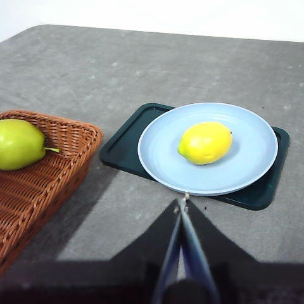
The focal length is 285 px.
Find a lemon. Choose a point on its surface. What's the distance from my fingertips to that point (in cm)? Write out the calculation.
Where the fingertips would meet: at (184, 219), depth ≈ 12.3 cm
Lemon: at (204, 143), depth ≈ 37.1 cm
Forward = object depth - fingertip depth = 37.1 - 12.3 = 24.8 cm
Right of the fingertips ≈ 2.9 cm
Down from the fingertips ≈ -4.0 cm
Distance = sqrt(forward^2 + right^2 + down^2) = sqrt(24.8^2 + 2.9^2 + (-4.0)^2) = 25.3 cm
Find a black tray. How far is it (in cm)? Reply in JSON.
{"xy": [121, 145], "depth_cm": 46.0}
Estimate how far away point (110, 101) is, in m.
0.565
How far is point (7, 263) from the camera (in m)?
0.314
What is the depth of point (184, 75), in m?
0.616
